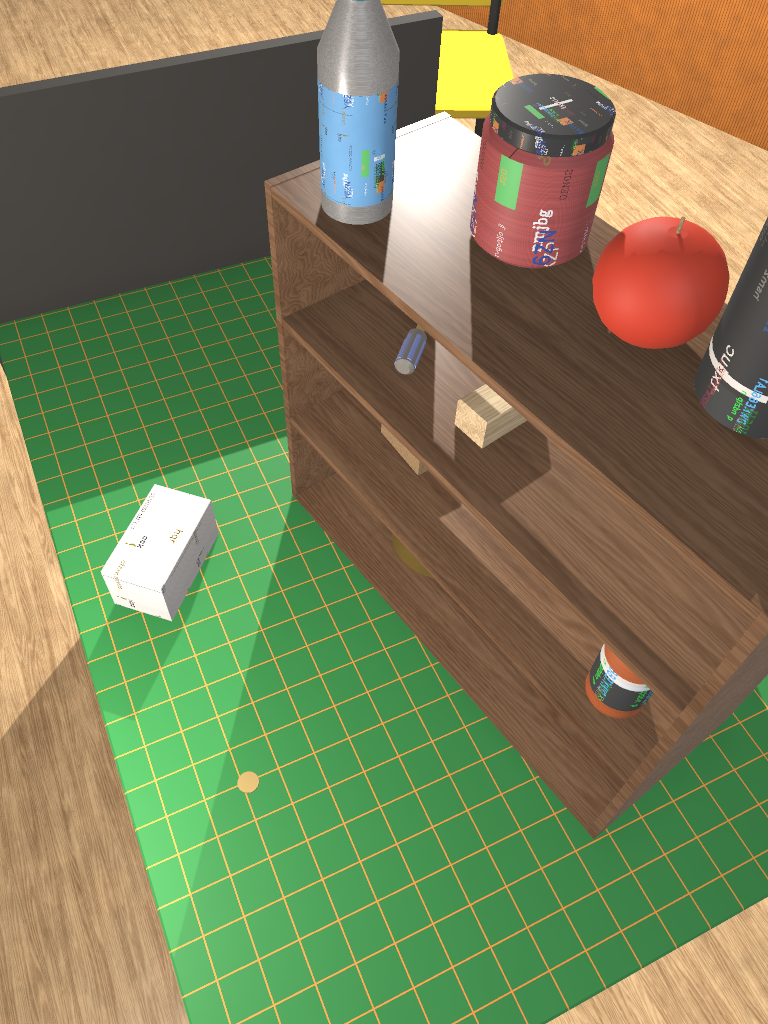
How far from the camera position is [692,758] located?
813 millimetres

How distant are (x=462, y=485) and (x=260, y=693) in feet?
1.08

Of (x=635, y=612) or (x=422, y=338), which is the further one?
(x=422, y=338)

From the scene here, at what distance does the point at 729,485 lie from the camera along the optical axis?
1.619 ft

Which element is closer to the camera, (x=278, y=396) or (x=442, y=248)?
(x=442, y=248)

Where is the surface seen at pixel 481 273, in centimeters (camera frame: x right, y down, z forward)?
(7.0, -17.0, 60.2)

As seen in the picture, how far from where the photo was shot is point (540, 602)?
29.44 inches

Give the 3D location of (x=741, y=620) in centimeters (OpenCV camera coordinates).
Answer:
(25.1, 7.6, 59.2)

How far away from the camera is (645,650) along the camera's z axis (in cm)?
57.5

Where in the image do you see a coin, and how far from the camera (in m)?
(248,782), 0.783 m

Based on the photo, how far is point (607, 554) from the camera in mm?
621

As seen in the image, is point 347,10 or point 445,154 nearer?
point 347,10

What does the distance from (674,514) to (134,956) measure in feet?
4.19

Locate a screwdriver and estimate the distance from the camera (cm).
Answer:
(411,351), 71.6 cm

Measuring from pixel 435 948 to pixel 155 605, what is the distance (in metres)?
0.42

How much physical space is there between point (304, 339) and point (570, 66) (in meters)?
2.97

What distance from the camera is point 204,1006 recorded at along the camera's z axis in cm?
67.8

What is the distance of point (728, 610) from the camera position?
1.957 ft

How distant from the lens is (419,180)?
668 mm
